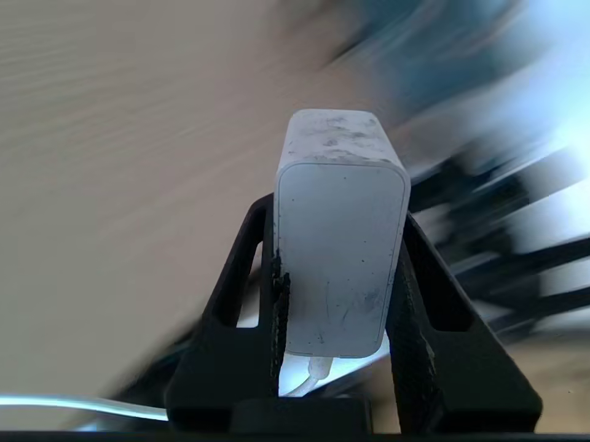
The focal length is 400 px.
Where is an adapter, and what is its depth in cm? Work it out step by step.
Pixel: (339, 245)
Opposite edges: (274, 243), (399, 248)
Span in the image = sqrt((399 - 274)^2 + (248 - 243)^2) = 125 px
Actual span ≈ 2.9 cm
Distance = focal length * actual span / span in the image = 400 * 2.9 / 125 = 9.3 cm
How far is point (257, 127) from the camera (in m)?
0.589
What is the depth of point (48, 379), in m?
0.319
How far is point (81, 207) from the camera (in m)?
0.369
